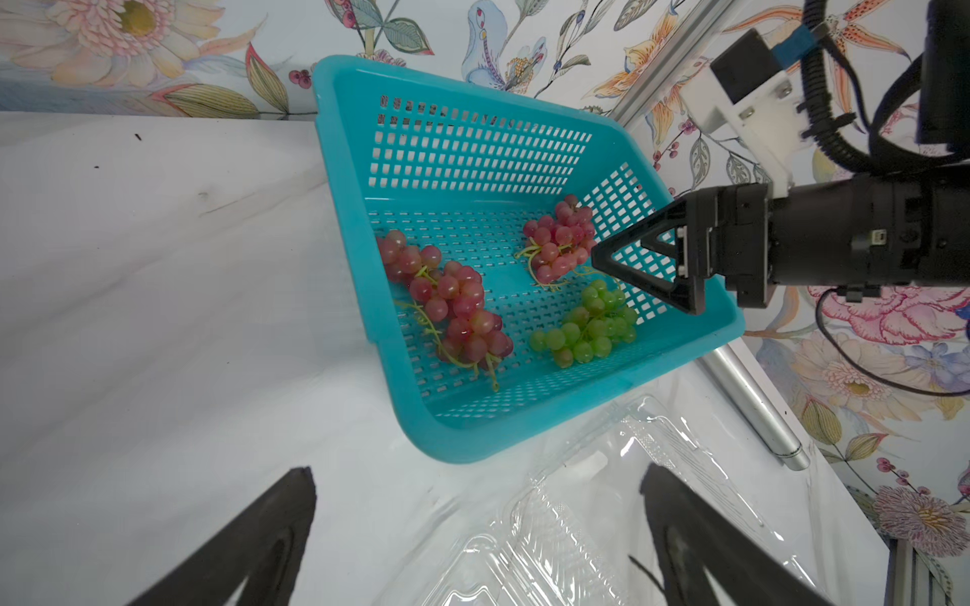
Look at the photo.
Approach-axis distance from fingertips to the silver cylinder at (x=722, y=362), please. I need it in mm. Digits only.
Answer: 274
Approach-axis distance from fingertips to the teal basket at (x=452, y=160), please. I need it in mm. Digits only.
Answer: 287
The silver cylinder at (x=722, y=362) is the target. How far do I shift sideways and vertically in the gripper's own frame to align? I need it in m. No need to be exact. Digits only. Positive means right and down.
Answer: (+0.30, +0.17)
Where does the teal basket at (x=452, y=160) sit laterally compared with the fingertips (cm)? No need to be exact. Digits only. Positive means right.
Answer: -3
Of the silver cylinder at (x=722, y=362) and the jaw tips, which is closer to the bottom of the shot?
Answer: the jaw tips
